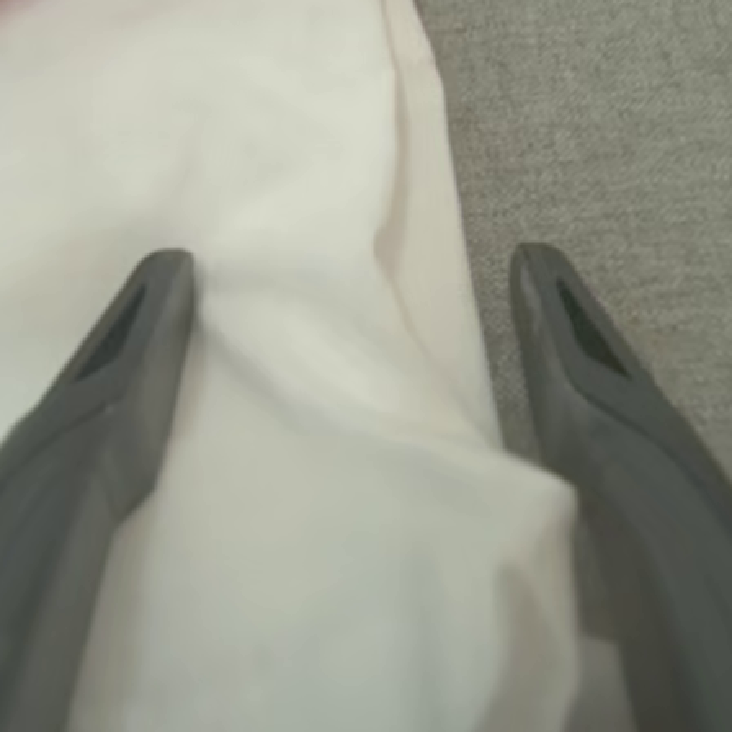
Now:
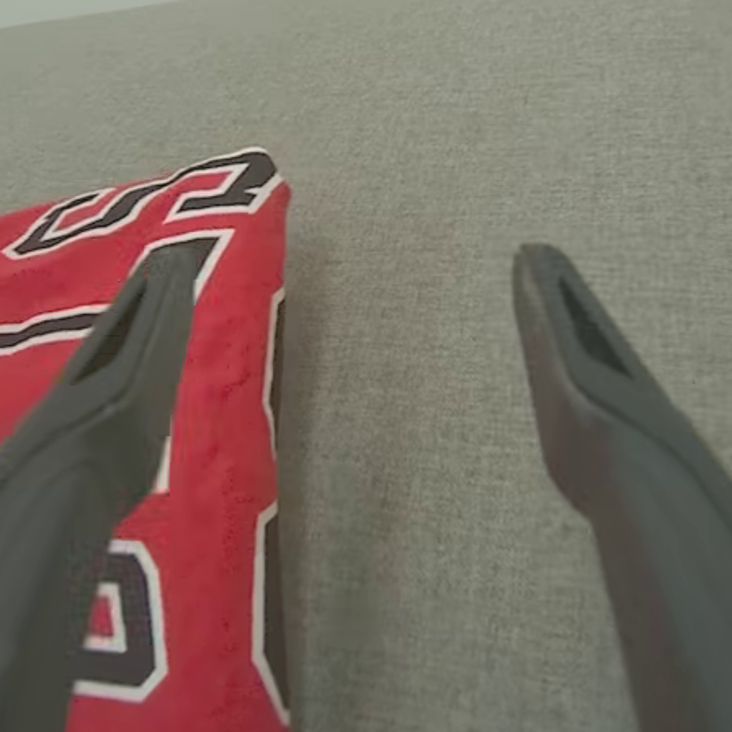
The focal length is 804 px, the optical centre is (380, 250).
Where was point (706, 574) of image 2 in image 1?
on the gripper
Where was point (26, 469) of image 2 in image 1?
on the gripper
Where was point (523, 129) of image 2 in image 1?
out of view
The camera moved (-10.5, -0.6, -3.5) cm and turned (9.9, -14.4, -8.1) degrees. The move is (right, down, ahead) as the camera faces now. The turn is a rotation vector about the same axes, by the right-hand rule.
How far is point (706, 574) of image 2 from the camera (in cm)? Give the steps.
Match in image 1: it moves with the camera, so can't triangulate
Depth by eye ≈ 6.7 cm
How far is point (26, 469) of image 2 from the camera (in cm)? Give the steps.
Match in image 1: it moves with the camera, so can't triangulate
Depth by eye ≈ 7.4 cm
